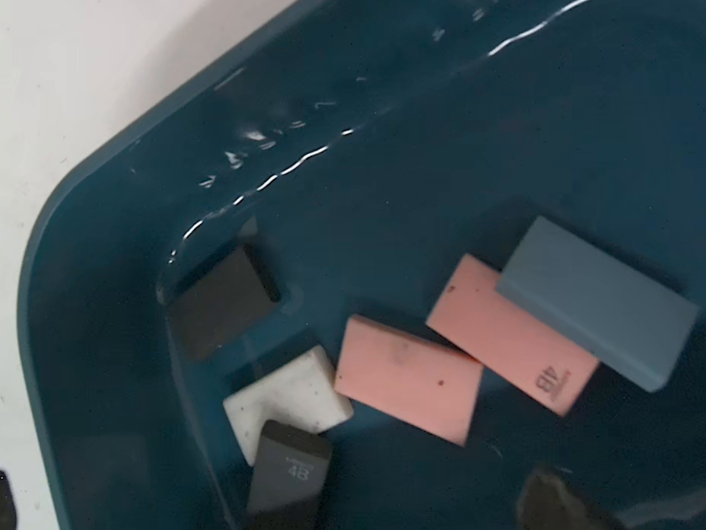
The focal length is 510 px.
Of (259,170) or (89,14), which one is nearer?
(259,170)

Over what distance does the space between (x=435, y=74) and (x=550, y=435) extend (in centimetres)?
11.0

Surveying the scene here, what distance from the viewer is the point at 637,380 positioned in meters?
0.15

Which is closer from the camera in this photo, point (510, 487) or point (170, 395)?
point (510, 487)

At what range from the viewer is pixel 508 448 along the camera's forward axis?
176mm

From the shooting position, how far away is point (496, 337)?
166mm

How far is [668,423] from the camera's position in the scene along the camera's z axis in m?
0.16

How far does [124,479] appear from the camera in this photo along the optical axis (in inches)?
6.87

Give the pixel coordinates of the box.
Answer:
(103, 198)

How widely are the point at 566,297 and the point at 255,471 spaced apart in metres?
0.12

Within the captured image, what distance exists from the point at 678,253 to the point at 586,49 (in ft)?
0.20

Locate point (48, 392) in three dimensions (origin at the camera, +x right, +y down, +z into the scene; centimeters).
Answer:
(-10.1, 3.9, 16.0)

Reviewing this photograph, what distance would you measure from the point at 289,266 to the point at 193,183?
0.153ft

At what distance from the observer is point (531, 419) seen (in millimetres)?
173

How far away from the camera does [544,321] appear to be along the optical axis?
0.516 feet

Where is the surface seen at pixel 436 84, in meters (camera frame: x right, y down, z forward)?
(0.026, -0.057, 0.171)

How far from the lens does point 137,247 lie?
18.9 centimetres
